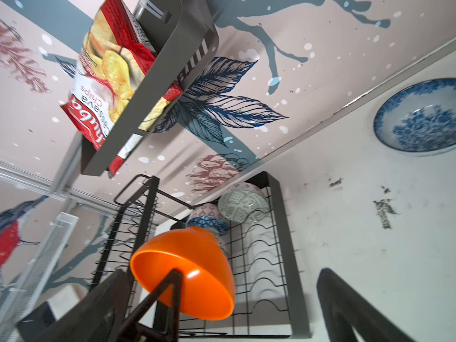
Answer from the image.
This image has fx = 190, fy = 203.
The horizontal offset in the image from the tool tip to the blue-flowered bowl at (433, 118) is 33.3 centimeters to the right.
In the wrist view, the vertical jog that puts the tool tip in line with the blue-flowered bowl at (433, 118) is 1.8 centimeters up.
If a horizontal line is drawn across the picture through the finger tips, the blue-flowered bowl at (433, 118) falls above it.
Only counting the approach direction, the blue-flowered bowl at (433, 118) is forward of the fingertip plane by 24.7 centimeters.
